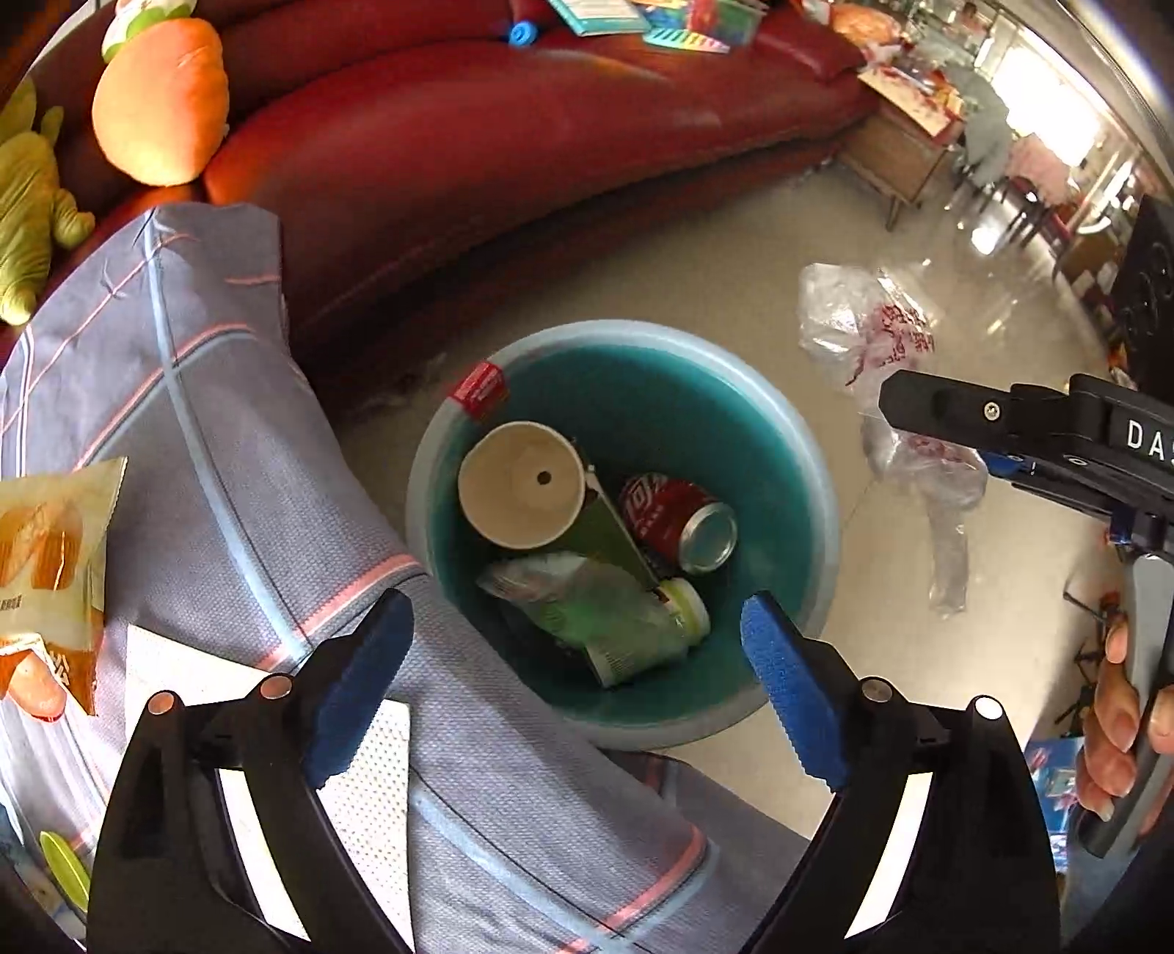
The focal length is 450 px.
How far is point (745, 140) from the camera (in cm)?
60.3
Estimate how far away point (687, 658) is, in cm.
29.4
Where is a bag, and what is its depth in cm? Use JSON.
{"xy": [877, 335], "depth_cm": 11.2}
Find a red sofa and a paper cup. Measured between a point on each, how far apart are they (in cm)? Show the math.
Red sofa: at (513, 147), depth ≈ 39.1 cm
Paper cup: at (523, 483), depth ≈ 25.9 cm
Offset across the image ≈ 36.3 cm
Depth offset = 39.1 − 25.9 = 13.2 cm
Total distance = √(offset across the image² + depth offset²) = √(36.3² + 13.2²) = 38.6 cm
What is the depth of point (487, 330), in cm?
76.2
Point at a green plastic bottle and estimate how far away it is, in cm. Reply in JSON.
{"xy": [608, 613], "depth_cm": 27.9}
